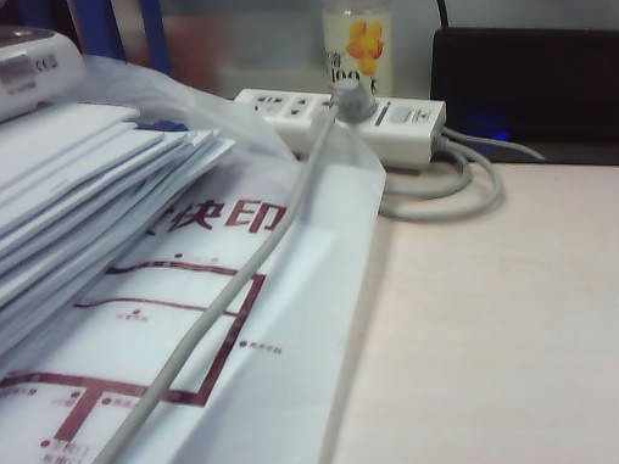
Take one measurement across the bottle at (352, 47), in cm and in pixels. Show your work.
Actual size: about 5.9 cm
Edges: (325, 48), (390, 46)
Size in pixels = sqrt((390 - 325)^2 + (48 - 46)^2) = 65 px
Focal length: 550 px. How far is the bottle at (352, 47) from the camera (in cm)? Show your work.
Depth = focal length * actual size / size in pixels = 550 * 5.9 / 65 = 49.9 cm
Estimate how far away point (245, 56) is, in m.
0.61
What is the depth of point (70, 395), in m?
0.24
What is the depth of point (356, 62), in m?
0.51
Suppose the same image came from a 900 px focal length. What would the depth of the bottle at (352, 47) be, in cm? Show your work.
Depth = focal length * actual size / size in pixels = 900 * 5.9 / 65 = 81.7 cm
